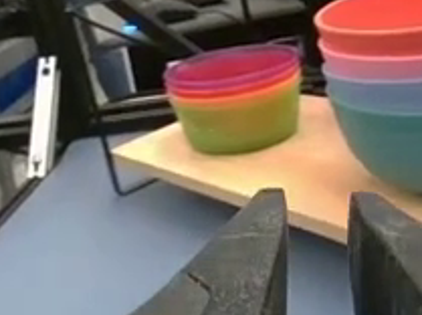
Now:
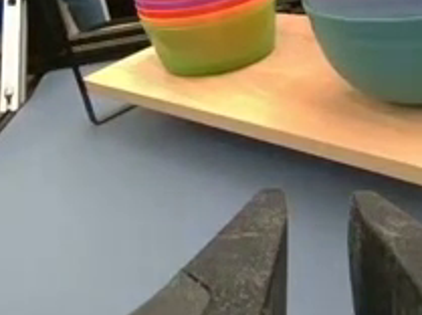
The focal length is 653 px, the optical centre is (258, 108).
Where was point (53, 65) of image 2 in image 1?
[80, 134]
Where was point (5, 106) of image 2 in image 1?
[32, 172]
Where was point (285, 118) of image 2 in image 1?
[305, 200]
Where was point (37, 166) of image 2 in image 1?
[61, 234]
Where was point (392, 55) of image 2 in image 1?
[411, 147]
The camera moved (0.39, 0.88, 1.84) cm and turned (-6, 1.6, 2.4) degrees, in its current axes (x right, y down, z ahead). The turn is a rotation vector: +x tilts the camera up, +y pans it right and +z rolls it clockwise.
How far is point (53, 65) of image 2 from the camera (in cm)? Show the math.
In image 1: (80, 134)
Lens distortion: small
Without the rotation = (80, 134) rotated by (6, -1.6, -2.4) degrees = (60, 73)
Shift in y = 73 − 65 = 8 px, too small to triangulate
Estimated depth ≈ 76.6 cm
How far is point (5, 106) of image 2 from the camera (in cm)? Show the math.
In image 1: (32, 172)
Lens distortion: small
Without the rotation = (32, 172) rotated by (6, -1.6, -2.4) degrees = (14, 114)
Shift in x = 14 − 5 = 9 px, too small to triangulate
Estimated depth ≈ 67.8 cm
